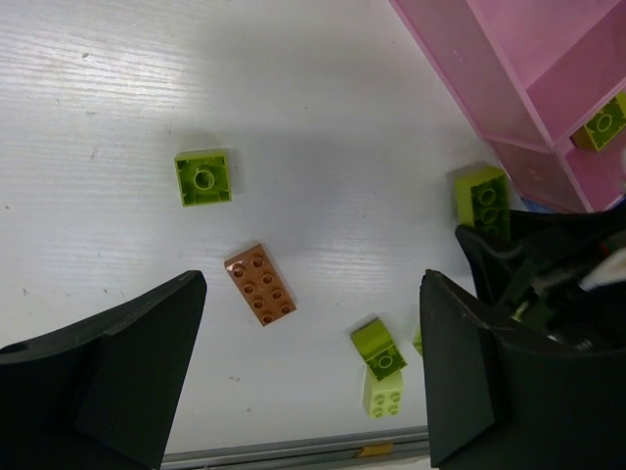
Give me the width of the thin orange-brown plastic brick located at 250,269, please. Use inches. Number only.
1.2

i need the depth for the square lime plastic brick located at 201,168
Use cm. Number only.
24.3

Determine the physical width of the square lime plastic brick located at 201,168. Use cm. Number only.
3.2

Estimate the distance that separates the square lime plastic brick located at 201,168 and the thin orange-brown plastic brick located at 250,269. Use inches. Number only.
3.4

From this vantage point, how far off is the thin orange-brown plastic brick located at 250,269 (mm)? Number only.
290

